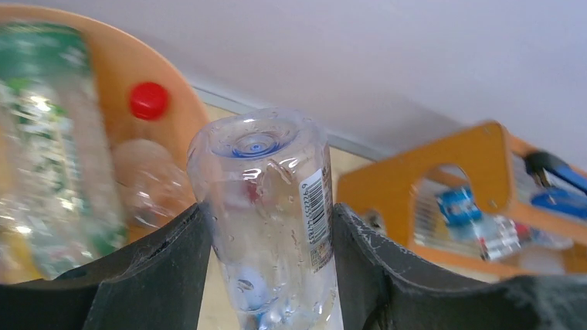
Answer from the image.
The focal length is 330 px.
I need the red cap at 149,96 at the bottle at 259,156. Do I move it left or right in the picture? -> right
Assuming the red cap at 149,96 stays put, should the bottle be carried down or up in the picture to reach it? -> up
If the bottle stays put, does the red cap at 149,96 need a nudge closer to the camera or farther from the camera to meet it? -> closer
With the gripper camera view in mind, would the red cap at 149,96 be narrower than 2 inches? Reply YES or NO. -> YES
